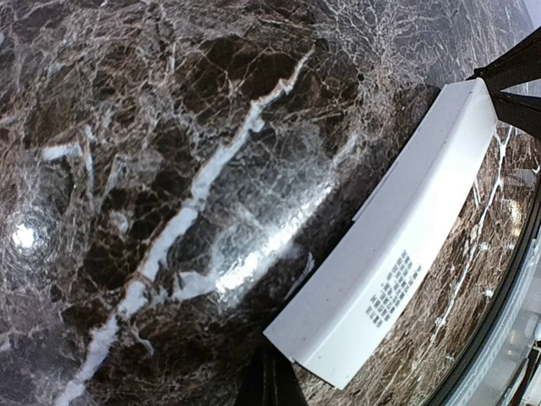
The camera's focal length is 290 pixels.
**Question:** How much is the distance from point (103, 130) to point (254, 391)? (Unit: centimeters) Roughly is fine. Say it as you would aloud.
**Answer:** eight centimetres

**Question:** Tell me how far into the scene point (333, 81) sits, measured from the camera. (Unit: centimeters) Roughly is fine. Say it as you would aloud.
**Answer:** ten centimetres

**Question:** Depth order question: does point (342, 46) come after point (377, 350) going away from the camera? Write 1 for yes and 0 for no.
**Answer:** 0

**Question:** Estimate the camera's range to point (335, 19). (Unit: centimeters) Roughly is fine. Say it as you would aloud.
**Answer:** ten centimetres

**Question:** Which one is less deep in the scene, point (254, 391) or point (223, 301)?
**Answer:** point (254, 391)

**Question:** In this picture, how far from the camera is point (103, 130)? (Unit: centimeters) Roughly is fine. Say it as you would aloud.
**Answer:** seven centimetres

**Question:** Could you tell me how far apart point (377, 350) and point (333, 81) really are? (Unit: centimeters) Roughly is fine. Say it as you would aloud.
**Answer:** twelve centimetres

